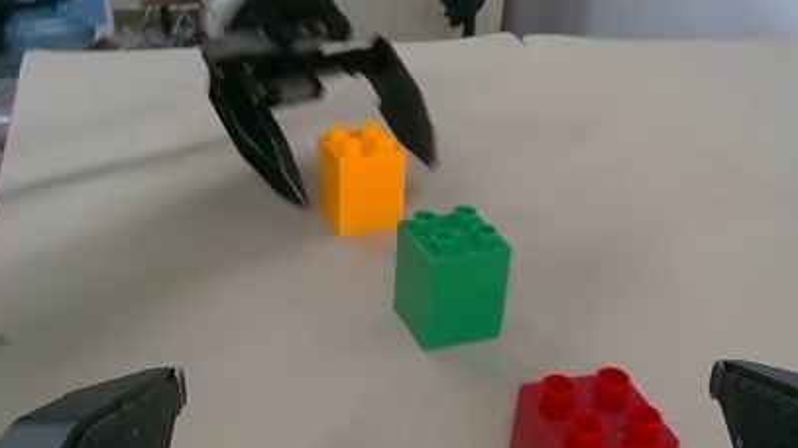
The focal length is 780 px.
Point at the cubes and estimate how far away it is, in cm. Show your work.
Pixel: (453, 278)
Opposite edges: (448, 346), (457, 207)
Size in the image = √((457 - 448)² + (346 - 207)²) = 139 px
Real size ≈ 5.0 cm
Depth = focal length · real size / size in the image = 780 · 5.0 / 139 = 28.1 cm
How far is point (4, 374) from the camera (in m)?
0.26
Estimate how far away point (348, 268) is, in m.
0.33
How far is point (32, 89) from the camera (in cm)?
50.8
